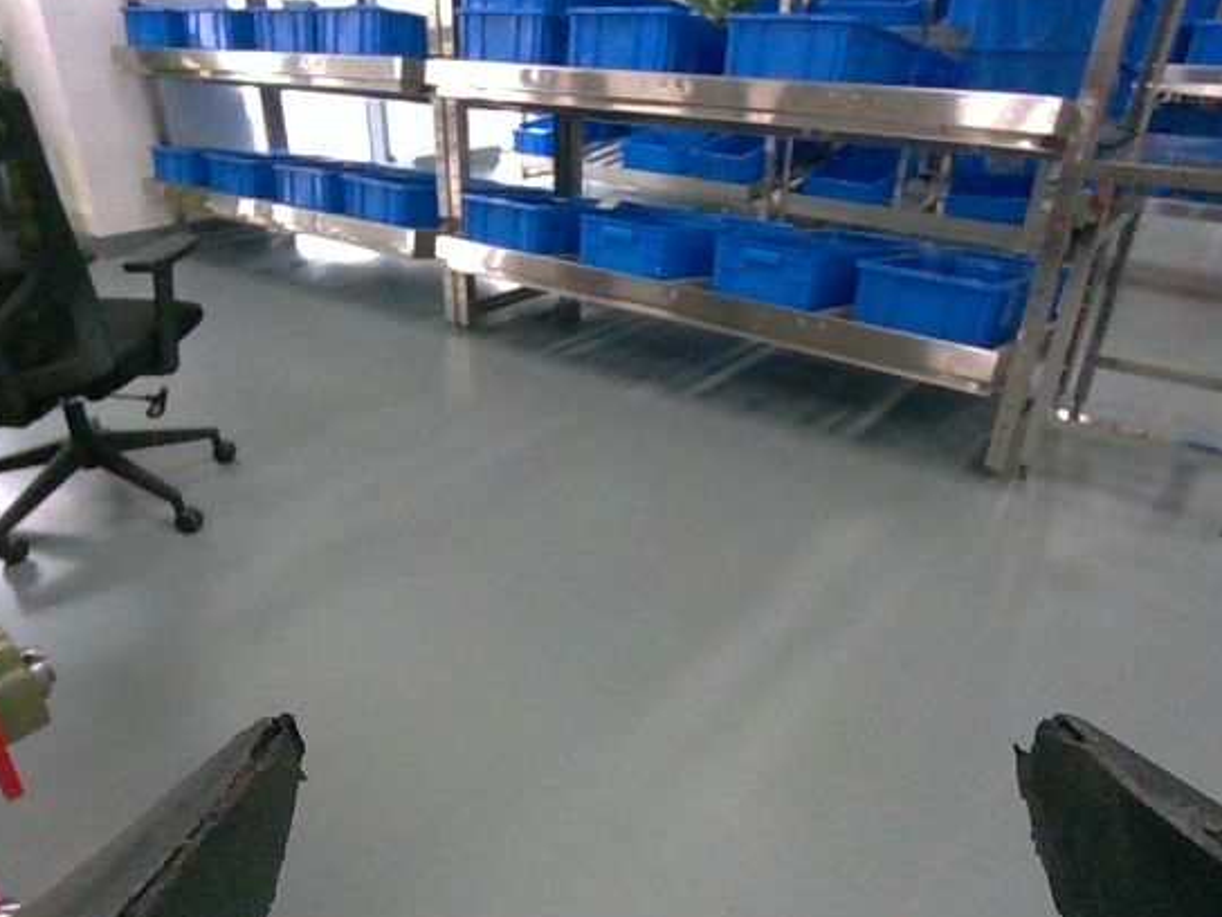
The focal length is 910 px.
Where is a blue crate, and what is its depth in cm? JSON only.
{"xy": [960, 295], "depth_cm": 214.9}
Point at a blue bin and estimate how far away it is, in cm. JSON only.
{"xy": [493, 34], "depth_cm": 267.3}
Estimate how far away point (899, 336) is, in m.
2.249
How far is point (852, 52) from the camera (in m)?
2.145
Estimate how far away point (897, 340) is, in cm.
225.8
